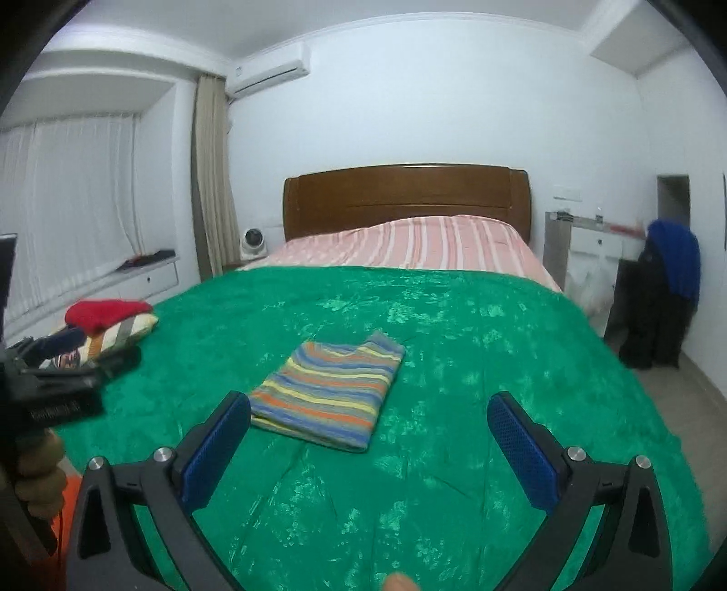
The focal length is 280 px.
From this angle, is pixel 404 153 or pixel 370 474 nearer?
pixel 370 474

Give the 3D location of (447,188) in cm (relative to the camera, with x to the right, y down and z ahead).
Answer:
(55.8, -83.5, 171.1)

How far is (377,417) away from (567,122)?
2350 millimetres

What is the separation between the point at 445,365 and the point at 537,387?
183 millimetres

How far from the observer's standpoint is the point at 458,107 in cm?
153.4

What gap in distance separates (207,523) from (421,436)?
300 millimetres

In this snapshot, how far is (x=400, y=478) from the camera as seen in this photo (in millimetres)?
288

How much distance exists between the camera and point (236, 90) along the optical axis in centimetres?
173.7

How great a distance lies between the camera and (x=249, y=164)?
83.21 inches

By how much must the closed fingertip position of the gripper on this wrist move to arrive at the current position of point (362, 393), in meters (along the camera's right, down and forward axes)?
(-0.005, 0.095, 0.313)

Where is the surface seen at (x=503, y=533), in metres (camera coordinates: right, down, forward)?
(0.143, 0.230, 0.195)

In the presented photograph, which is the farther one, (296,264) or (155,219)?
(155,219)

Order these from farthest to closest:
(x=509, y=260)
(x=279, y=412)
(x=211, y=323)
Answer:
(x=509, y=260), (x=211, y=323), (x=279, y=412)

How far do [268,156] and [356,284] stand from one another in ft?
5.829

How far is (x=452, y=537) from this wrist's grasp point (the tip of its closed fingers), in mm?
224

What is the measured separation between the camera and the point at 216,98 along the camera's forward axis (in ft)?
5.788

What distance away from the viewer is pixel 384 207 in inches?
73.16

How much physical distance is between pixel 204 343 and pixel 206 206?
2.040 m

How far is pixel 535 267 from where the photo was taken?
123.6 centimetres

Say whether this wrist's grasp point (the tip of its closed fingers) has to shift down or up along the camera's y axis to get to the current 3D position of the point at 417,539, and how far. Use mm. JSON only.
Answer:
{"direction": "down", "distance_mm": 193}

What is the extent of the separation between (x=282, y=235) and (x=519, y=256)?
5.975ft

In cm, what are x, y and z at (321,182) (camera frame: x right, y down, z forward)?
(-33.6, -97.8, 194.5)

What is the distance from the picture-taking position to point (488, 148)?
1.595m

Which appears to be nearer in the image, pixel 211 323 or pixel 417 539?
pixel 417 539

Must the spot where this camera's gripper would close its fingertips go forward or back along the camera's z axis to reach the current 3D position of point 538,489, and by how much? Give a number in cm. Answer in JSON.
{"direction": "back", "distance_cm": 6.6}

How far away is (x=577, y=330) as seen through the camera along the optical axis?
1.939 ft

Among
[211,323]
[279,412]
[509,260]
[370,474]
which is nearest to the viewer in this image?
[370,474]
